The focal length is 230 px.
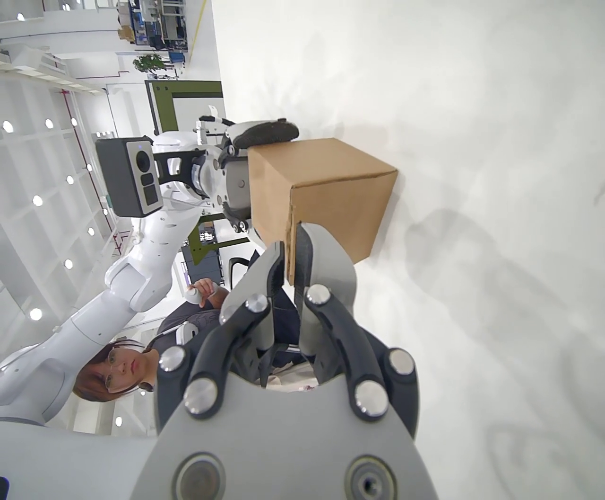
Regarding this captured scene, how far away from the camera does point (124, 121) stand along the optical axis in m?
5.465

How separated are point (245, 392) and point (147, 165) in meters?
0.210

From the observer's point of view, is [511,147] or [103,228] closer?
[511,147]

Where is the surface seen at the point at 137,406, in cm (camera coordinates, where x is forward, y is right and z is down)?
(397.7, -305.9, 322.9)

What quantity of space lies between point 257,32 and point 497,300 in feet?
1.309

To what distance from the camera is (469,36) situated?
0.097m

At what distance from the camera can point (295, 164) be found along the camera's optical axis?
0.496 feet

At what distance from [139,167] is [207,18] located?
3.995m

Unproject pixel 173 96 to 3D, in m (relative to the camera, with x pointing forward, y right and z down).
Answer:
(0.712, -0.407, -0.462)

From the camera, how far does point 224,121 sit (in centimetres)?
28.9

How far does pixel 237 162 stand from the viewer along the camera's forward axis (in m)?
0.222

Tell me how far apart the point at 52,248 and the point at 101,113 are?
3.594 metres

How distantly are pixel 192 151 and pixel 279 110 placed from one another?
12.5 centimetres

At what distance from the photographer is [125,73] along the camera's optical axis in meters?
4.940

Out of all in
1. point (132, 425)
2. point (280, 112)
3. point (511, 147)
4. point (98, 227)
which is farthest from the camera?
point (98, 227)

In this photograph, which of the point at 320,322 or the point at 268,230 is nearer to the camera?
the point at 320,322

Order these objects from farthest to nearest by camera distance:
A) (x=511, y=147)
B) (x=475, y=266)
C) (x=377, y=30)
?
1. (x=377, y=30)
2. (x=475, y=266)
3. (x=511, y=147)

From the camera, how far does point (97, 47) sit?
3928 mm

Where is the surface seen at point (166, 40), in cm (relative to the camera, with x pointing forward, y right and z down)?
(409.1, -255.3, -384.8)

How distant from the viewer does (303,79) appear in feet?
0.762

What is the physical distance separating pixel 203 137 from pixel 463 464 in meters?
0.414

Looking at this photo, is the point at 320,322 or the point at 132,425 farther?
the point at 132,425

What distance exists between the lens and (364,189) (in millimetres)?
151
